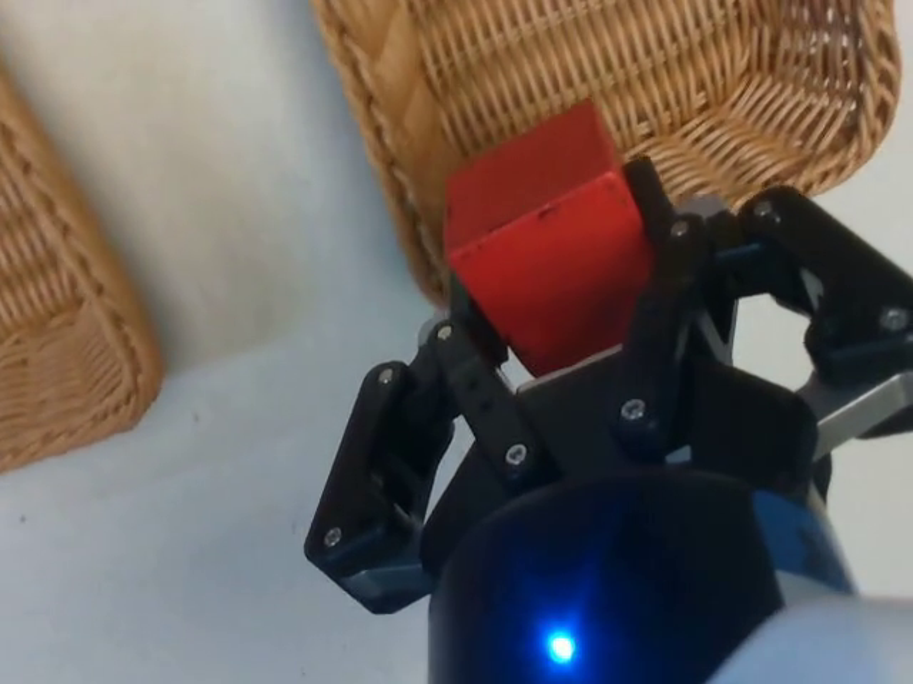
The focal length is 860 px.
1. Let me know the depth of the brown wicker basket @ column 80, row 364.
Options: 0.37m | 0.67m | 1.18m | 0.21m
0.37m
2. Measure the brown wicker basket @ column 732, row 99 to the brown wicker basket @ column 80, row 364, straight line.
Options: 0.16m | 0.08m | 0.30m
0.30m
